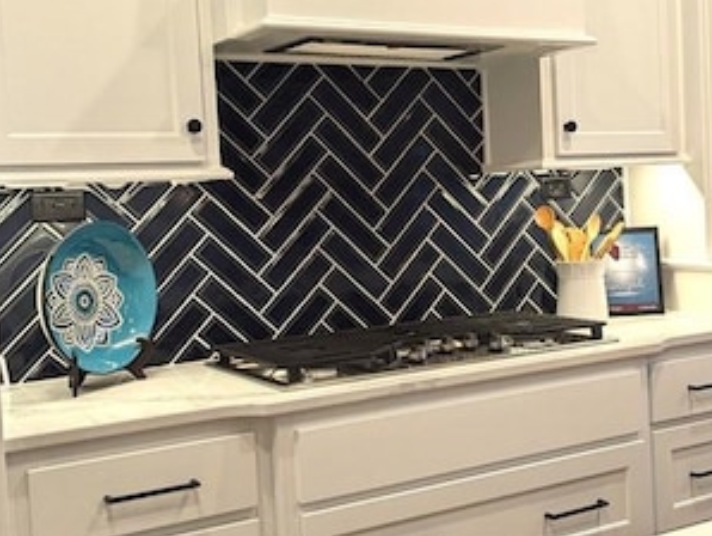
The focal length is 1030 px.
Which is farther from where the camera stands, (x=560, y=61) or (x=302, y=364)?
(x=560, y=61)

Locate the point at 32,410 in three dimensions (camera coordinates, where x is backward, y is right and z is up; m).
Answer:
(-2.15, -0.62, -0.28)

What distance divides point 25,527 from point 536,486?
1.09m

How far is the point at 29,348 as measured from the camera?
251 cm

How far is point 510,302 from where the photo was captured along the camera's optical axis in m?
3.09

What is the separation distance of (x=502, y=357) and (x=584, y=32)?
0.86 meters

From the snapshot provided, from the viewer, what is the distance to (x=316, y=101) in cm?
277

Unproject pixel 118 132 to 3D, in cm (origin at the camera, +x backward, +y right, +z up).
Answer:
(-231, -50, 29)

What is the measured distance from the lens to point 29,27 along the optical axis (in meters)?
2.24

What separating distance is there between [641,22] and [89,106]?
1554 millimetres

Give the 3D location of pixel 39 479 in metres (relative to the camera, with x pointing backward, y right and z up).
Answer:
(-1.98, -0.56, -0.38)

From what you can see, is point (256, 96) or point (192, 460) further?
point (256, 96)

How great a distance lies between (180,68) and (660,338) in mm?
1323

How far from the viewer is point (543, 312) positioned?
3.12 meters

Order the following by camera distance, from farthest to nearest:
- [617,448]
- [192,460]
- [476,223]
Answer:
[476,223]
[617,448]
[192,460]

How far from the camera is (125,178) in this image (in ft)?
7.64

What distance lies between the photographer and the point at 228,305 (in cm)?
269

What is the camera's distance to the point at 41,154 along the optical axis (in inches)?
88.2

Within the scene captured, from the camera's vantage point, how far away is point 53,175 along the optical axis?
7.41 ft

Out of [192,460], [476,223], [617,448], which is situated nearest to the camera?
[192,460]

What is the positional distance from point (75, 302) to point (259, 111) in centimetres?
70

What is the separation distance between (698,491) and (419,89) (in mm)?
1340

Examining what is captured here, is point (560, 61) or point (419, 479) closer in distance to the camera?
point (419, 479)
